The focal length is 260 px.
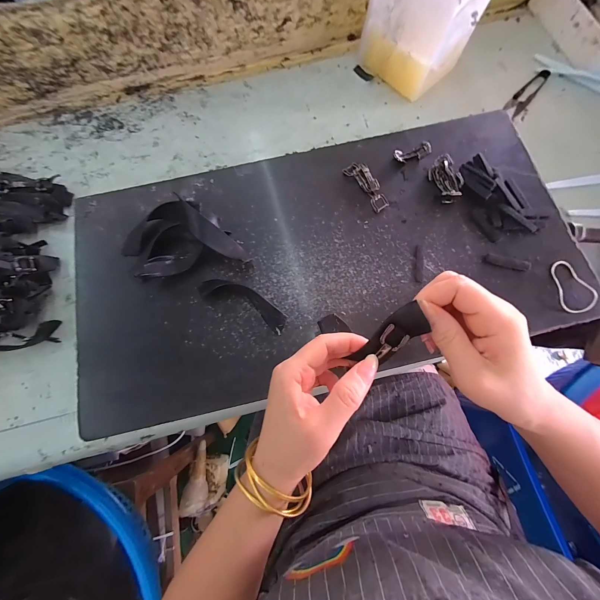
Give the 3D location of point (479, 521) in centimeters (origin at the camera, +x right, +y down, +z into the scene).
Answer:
(20.1, 24.6, 29.5)

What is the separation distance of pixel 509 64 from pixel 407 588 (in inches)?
26.51

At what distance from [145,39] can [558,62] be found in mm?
629

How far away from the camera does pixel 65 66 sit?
38.1 cm

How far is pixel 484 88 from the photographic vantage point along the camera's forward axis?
0.417 m

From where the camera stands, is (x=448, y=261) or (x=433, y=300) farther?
(x=448, y=261)

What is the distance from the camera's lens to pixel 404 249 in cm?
31.9

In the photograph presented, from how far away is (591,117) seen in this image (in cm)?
39.6

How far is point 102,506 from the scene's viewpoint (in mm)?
413

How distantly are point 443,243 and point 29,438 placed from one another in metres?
0.523

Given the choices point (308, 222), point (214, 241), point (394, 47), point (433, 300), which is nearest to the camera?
point (433, 300)

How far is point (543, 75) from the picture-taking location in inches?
16.18

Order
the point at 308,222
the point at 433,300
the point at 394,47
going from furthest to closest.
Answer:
the point at 394,47 → the point at 308,222 → the point at 433,300

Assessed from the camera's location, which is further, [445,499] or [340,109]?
[340,109]

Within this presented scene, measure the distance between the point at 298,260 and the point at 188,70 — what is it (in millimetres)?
382

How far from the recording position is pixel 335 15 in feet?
1.326

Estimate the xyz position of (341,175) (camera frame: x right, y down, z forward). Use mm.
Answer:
(55, -165, 348)

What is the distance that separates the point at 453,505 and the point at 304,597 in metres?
0.219

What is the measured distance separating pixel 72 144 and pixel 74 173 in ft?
0.186

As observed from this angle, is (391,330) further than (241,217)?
No

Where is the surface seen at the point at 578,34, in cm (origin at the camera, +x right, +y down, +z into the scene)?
(42.5, -40.4, 40.0)

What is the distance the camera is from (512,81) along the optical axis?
0.417 metres

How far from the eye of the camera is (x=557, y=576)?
0.565ft
